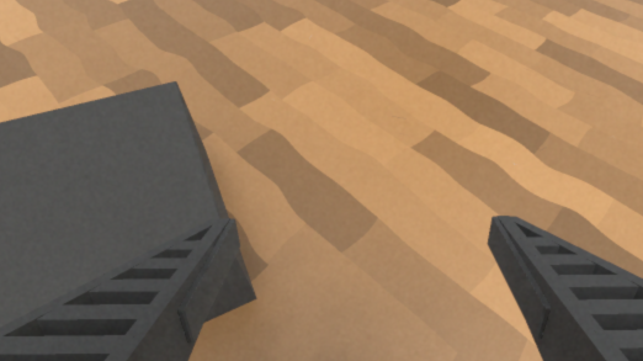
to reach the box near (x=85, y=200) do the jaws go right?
No.
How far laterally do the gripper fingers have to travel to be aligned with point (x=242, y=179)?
76 millimeters left.
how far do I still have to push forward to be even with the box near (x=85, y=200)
54 millimeters.
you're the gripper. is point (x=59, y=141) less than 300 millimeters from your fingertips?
Yes.
